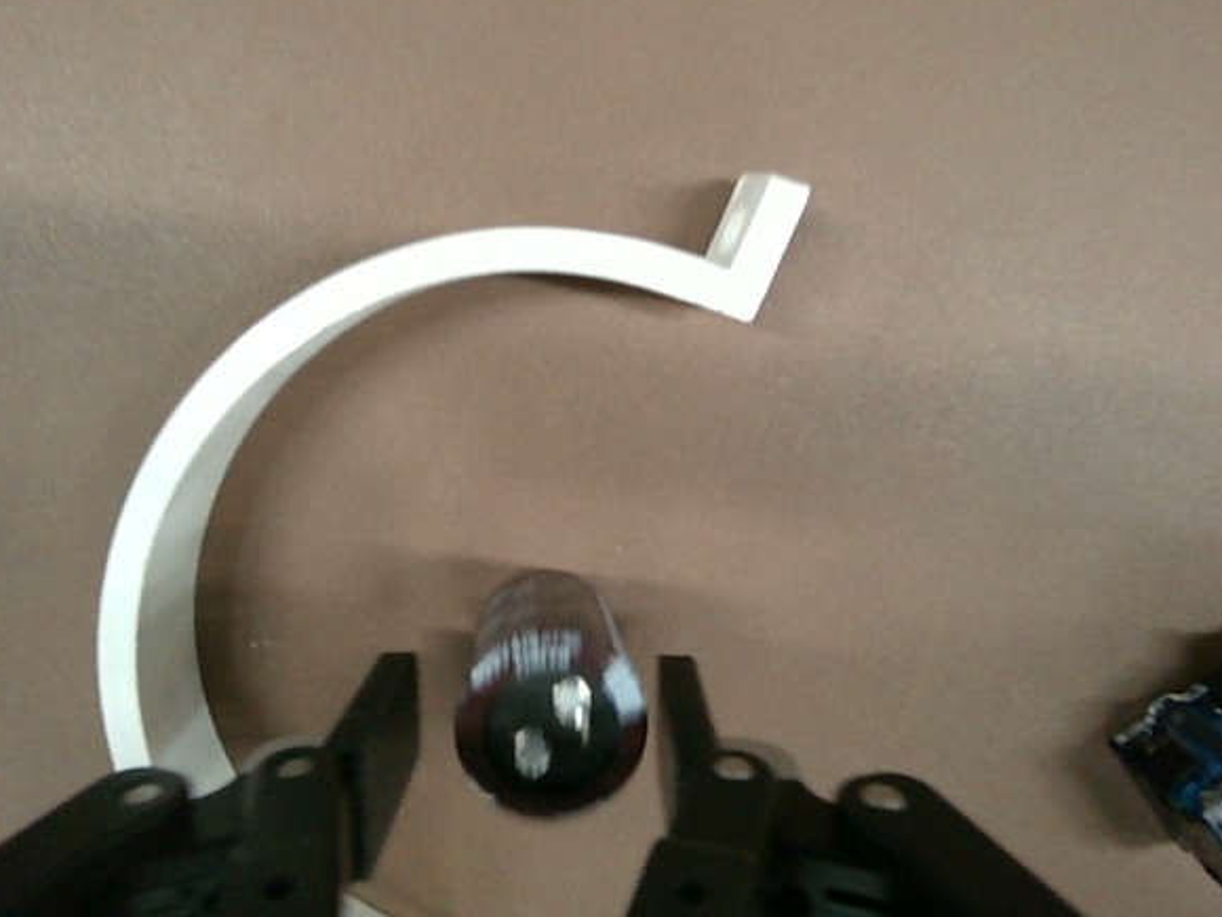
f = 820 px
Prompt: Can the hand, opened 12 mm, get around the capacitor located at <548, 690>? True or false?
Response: false

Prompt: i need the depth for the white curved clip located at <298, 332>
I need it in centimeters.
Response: about 13.4 cm

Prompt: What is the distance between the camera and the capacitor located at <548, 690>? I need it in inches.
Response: about 4.9 in

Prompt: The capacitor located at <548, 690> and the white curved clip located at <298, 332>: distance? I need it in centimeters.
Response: about 7.0 cm

